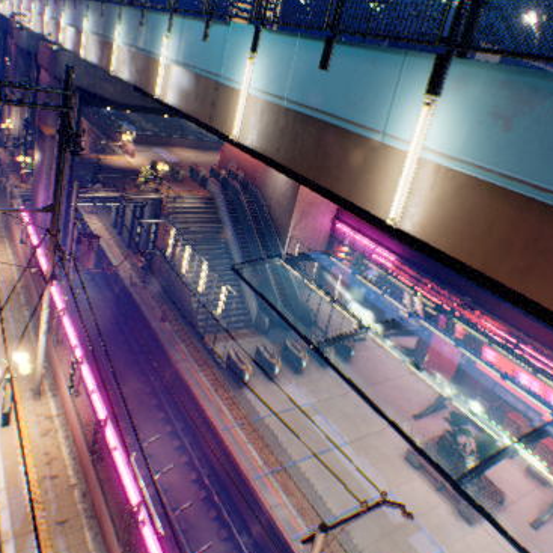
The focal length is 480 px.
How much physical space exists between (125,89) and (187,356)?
15627 millimetres

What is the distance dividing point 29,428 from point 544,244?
46.7 ft

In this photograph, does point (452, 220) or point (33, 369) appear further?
point (33, 369)

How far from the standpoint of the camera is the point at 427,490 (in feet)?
79.8

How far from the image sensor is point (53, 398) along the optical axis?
15.7 meters

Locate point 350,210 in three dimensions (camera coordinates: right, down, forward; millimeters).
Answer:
(2003, -1865, 12885)

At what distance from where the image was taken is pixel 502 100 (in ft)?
18.6

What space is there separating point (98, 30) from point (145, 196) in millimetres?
15771

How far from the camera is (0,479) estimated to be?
1301cm

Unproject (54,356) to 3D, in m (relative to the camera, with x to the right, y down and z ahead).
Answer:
(-7.22, 2.45, 16.42)

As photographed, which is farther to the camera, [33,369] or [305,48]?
[33,369]

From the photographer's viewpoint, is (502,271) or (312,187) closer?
(502,271)

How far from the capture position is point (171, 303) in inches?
1335

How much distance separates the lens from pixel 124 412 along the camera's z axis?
2588 centimetres

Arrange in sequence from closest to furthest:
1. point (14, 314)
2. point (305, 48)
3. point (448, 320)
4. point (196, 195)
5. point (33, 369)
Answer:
point (305, 48)
point (33, 369)
point (14, 314)
point (448, 320)
point (196, 195)

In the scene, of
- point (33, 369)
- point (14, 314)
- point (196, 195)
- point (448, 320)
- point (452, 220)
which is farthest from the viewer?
point (196, 195)

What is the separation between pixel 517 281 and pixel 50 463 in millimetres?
12766

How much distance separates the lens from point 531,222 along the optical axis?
18.5 ft

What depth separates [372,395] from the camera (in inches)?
1175

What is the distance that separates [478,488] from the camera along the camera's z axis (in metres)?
24.3

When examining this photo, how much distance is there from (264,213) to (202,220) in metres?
5.57

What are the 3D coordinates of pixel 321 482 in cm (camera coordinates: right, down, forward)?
(205, 897, 2331)

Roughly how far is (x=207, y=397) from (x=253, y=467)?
4.82 meters
